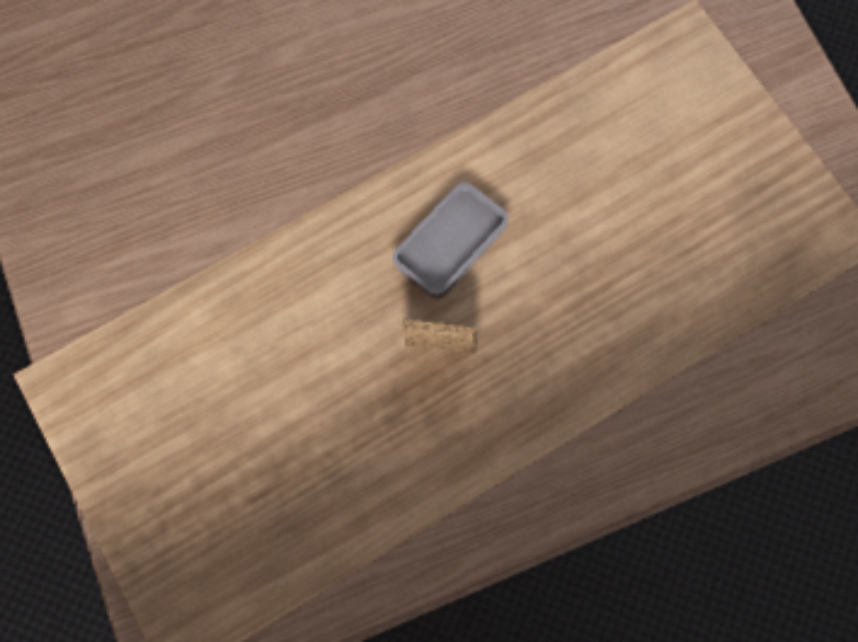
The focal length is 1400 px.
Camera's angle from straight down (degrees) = 19
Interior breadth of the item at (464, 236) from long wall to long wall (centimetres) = 4.6
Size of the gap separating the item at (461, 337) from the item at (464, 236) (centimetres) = 3.4
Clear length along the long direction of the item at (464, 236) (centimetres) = 8.4
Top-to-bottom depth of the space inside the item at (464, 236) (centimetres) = 0.8
